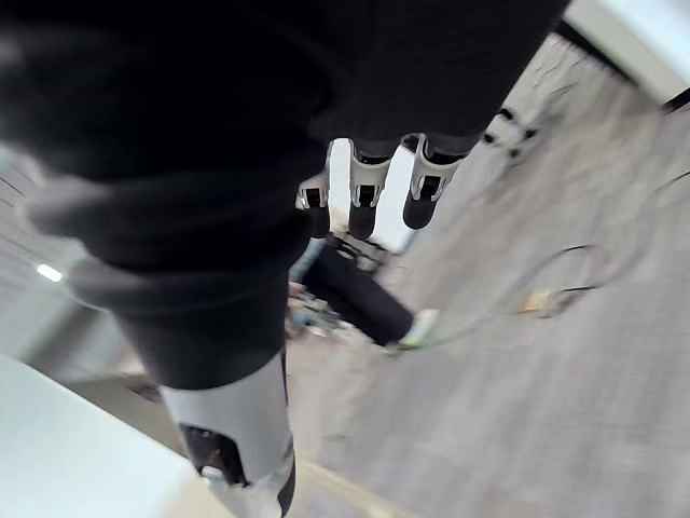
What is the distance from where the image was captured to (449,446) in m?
1.099

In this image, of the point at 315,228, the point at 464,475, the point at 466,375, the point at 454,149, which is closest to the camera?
the point at 454,149

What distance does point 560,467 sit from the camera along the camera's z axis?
0.748m

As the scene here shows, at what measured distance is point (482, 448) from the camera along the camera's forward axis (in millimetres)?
973

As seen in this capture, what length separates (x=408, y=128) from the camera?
7.3 cm

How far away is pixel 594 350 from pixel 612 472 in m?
0.303

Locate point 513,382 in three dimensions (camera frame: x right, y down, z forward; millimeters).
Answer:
(553, 347, 1017)

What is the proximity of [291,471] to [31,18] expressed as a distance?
0.379 feet

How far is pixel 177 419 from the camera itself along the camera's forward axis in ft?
0.248

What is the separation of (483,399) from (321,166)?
122.0cm

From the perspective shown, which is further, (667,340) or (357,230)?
(667,340)

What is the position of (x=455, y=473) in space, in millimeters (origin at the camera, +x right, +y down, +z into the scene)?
(369, 625, 1008)

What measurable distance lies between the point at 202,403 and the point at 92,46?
0.223ft

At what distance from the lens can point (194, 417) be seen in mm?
75

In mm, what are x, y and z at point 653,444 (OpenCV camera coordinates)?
(609, 332, 611)

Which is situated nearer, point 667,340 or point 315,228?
point 315,228

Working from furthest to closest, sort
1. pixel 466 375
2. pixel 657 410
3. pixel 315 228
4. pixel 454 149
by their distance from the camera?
pixel 466 375
pixel 657 410
pixel 315 228
pixel 454 149

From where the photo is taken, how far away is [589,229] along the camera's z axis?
43.90 inches

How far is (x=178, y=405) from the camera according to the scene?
0.244 feet

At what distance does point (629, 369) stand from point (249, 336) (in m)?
0.984

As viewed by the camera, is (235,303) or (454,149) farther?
(454,149)

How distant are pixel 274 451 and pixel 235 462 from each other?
0.011 meters

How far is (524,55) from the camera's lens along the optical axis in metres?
0.065
